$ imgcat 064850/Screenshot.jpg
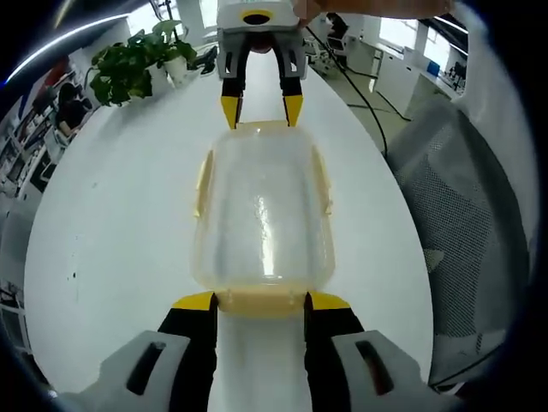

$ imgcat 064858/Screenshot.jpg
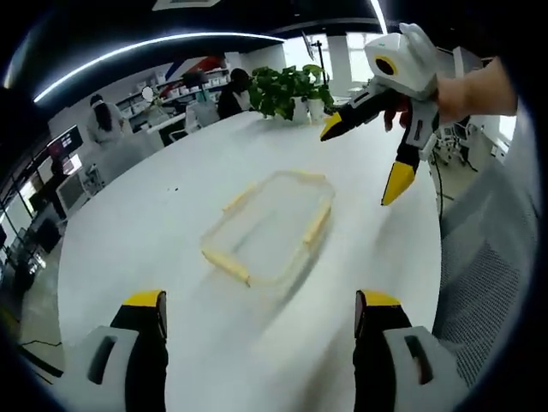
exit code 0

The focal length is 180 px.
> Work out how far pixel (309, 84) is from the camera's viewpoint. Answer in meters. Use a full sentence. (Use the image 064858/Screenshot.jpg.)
The estimated depth of pixel (309, 84) from the camera is 0.63 m.
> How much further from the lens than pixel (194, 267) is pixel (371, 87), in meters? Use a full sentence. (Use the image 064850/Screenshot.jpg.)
The difference in camera distance, pixel (371, 87) minus pixel (194, 267), is 1.95 m.
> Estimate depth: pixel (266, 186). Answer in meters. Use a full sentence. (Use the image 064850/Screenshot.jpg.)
The distance from the camera to pixel (266, 186) is 0.23 m.
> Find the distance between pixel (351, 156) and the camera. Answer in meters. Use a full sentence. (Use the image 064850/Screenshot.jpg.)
The camera sees pixel (351, 156) at a depth of 0.27 m.
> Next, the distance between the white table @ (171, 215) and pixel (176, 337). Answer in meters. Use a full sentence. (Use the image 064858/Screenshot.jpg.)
The estimated distance from pixel (176, 337) to the white table @ (171, 215) is 0.26 m.
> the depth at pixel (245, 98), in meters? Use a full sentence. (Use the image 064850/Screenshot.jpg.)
The camera sees pixel (245, 98) at a depth of 0.37 m.
